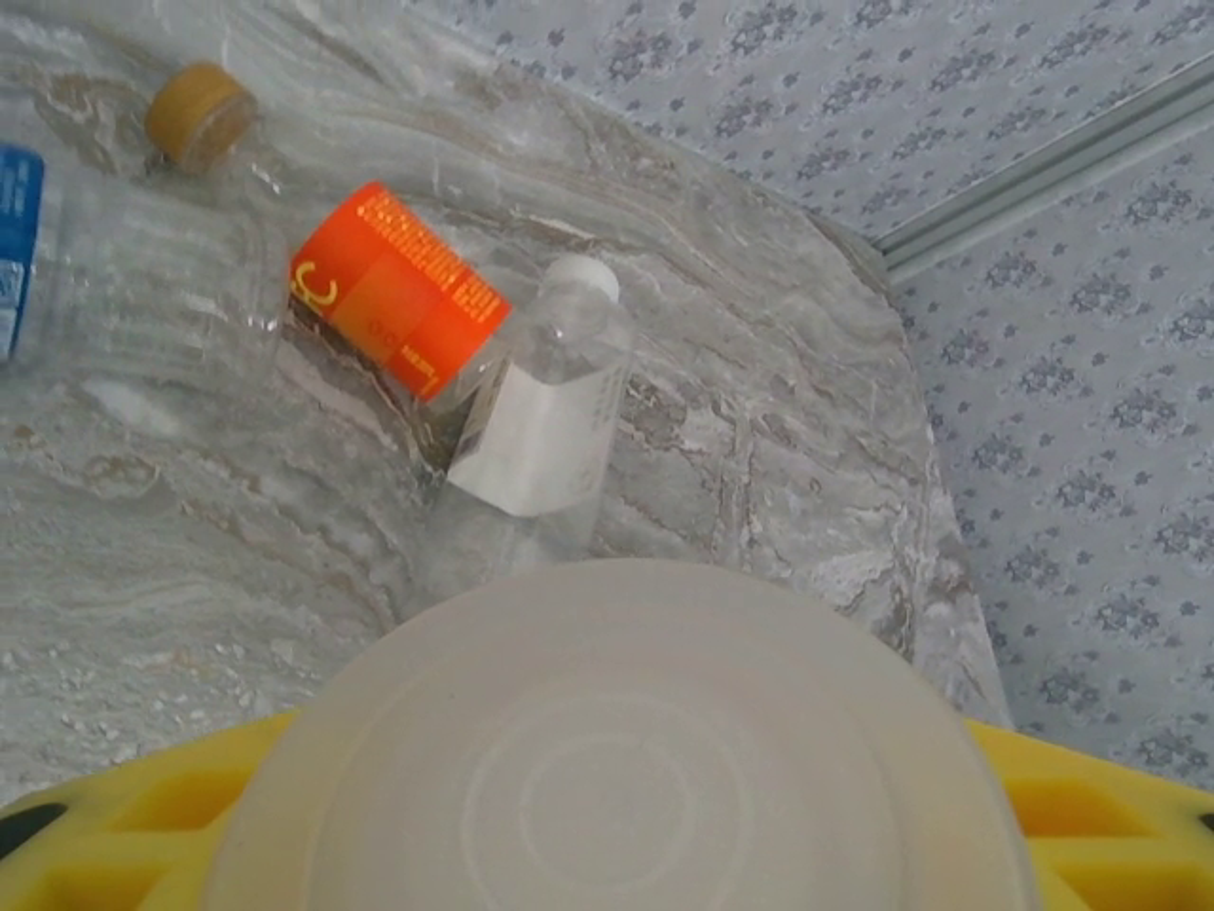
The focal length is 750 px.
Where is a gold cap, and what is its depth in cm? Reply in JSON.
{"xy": [200, 109], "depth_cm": 27.4}
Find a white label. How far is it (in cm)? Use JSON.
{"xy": [551, 399], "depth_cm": 33.8}
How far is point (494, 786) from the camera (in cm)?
5.8
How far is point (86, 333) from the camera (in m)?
0.231
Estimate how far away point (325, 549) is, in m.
0.298
